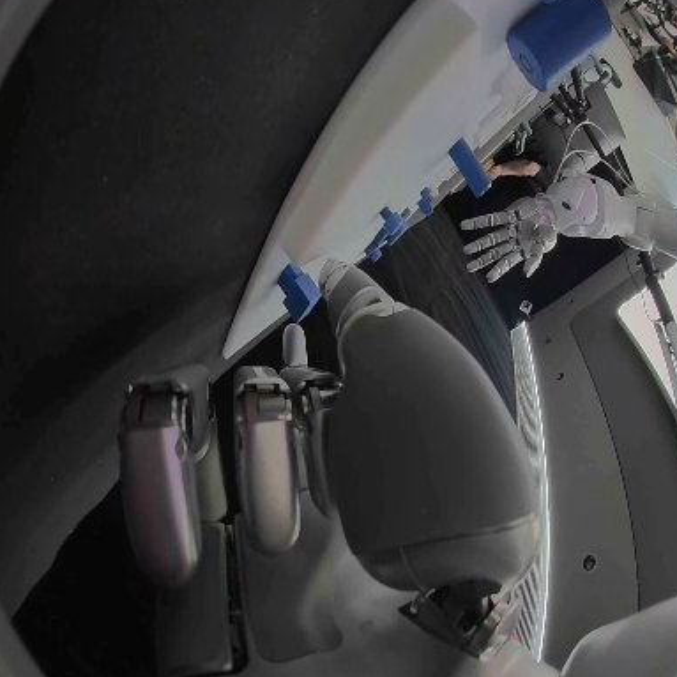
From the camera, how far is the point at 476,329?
5.998 feet

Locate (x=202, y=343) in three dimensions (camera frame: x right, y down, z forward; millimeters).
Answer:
(-85, 2, 137)

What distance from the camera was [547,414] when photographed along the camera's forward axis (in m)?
1.45

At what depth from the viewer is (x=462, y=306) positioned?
1.76 metres

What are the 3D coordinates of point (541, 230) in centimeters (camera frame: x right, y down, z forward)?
(37.2, -16.3, 32.4)

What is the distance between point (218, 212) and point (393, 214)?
0.369ft

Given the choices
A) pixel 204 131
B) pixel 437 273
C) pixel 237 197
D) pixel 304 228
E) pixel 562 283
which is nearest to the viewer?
pixel 204 131

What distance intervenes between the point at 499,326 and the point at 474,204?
1191 millimetres

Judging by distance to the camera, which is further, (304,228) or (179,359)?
(179,359)

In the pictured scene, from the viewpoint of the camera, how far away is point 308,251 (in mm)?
106

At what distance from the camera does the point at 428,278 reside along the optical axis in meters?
1.50

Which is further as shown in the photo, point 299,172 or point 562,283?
point 562,283

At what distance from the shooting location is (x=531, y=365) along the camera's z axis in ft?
6.31

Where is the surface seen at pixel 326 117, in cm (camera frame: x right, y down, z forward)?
(-0.5, -6.3, 7.1)

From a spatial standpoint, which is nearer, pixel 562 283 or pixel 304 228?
pixel 304 228

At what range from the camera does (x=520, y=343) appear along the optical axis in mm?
2269

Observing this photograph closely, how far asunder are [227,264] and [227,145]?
0.05 meters

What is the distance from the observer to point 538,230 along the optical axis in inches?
12.92

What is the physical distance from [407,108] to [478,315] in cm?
228.1

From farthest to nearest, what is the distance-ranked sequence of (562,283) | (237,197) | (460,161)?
(562,283), (460,161), (237,197)

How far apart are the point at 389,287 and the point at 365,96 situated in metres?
1.13

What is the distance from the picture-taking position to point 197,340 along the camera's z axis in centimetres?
12.7

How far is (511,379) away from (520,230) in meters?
2.40
